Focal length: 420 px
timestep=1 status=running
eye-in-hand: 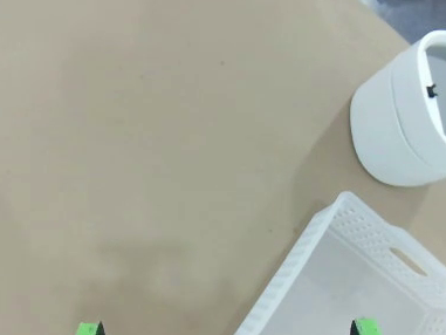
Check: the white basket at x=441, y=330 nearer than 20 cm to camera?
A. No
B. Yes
A
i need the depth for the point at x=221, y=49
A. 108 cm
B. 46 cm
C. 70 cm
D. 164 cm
B
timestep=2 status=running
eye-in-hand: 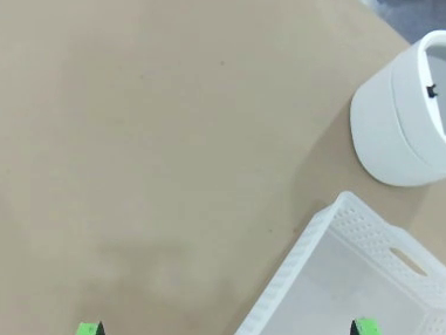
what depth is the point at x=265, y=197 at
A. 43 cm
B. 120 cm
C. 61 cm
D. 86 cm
A
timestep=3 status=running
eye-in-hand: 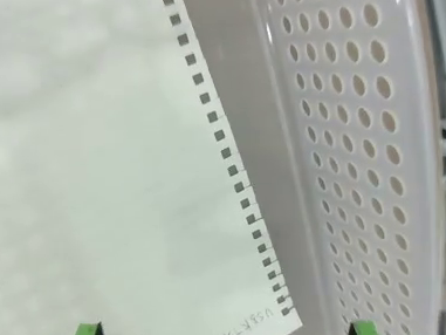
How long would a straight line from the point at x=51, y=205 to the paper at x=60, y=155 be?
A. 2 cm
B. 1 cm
A
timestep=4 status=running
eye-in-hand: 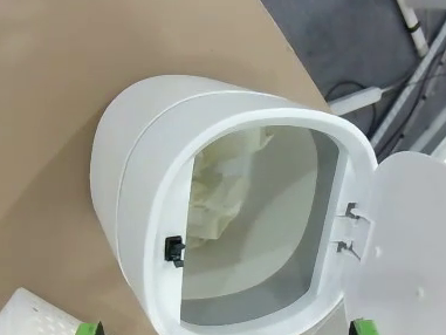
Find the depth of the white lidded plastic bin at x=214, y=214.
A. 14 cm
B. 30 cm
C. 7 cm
B
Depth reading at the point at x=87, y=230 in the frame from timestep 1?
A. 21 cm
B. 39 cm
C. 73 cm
B
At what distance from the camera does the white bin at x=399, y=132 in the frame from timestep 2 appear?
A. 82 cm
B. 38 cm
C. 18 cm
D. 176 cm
B
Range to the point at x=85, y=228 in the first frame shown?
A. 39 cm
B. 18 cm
A
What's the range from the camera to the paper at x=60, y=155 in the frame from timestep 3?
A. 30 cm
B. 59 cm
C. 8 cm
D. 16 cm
D
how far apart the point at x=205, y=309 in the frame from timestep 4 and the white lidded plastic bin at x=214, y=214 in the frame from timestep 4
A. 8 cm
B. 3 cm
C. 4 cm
A
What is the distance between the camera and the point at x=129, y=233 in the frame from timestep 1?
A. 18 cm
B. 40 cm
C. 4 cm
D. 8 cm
B
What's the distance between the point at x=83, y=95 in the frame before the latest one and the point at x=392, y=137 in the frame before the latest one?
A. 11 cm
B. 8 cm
A
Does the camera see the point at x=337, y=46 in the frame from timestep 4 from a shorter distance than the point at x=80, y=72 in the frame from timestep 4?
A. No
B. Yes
A
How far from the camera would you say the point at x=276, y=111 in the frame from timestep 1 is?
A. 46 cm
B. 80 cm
A
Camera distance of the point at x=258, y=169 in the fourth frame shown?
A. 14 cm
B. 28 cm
B
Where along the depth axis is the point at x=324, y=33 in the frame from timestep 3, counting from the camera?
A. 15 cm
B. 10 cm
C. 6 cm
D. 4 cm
A
